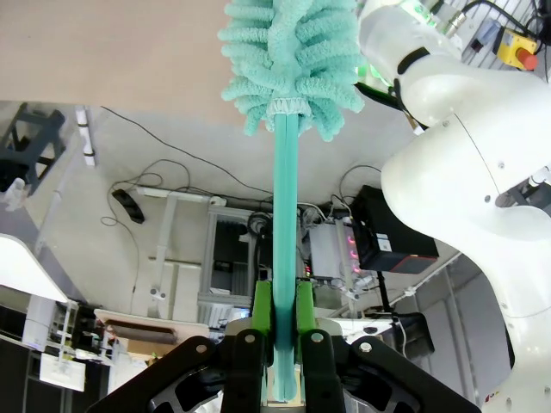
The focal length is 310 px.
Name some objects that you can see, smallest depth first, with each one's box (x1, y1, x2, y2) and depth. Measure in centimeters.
- cardboard box: [127, 340, 177, 361]; 162.0 cm
- black box: [350, 186, 438, 274]; 172.8 cm

